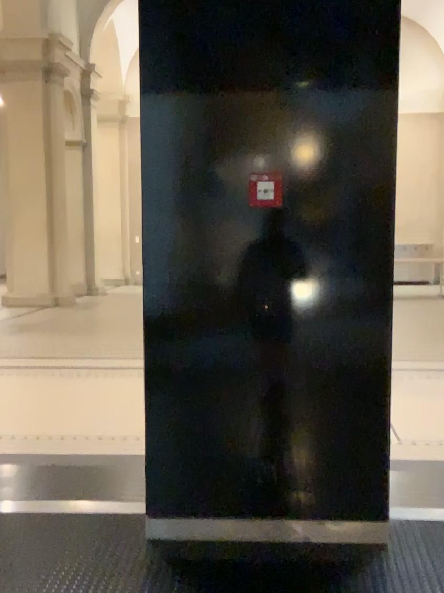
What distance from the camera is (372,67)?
331 centimetres

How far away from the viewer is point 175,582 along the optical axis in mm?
3158

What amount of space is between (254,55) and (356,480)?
69.3 inches

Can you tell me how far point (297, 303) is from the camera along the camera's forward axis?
3.40m

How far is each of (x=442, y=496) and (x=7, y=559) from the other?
2086 mm

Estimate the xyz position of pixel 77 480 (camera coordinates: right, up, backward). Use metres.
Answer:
(-0.78, -1.00, -4.53)

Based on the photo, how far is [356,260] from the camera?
3.38m

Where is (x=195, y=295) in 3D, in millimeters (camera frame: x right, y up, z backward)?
(-107, 4, -3426)

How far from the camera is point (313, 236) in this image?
3383 mm

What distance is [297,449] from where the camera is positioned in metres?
3.45

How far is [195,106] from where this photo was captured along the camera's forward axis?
3.38 metres

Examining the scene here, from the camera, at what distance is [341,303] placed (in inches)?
134

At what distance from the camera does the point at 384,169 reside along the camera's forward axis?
11.0 ft

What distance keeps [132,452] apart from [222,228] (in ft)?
5.81

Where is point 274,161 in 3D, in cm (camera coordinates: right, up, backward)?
(21, 54, -338)
